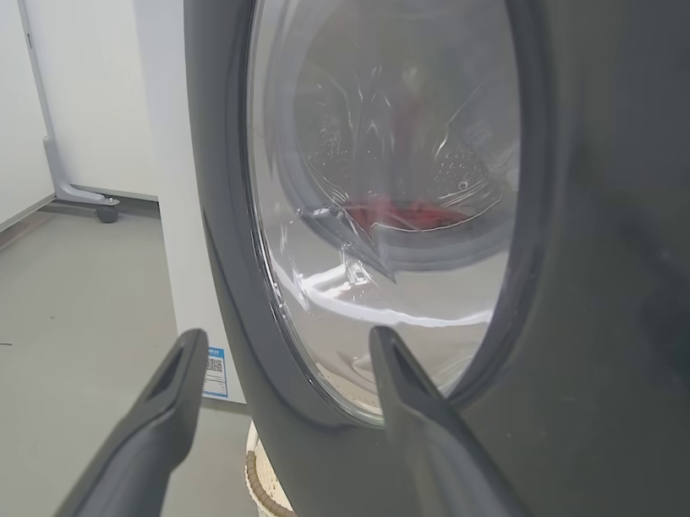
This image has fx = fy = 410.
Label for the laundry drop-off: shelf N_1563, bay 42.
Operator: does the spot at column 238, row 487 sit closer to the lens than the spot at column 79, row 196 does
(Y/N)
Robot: Y
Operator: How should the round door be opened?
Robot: Grip its edge and swing it open gently, without forcing it.
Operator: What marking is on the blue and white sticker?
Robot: It has a black and white QR code on it.
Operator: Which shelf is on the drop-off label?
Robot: The label says shelf N_1563.
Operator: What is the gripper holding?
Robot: The gripper isn't holding anything; its fingers are open and empty.
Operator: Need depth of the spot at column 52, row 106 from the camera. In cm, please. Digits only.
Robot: 104.9
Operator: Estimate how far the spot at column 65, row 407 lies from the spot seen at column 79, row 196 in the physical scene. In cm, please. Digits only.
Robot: 80.1
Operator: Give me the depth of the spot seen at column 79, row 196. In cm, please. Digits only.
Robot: 108.1
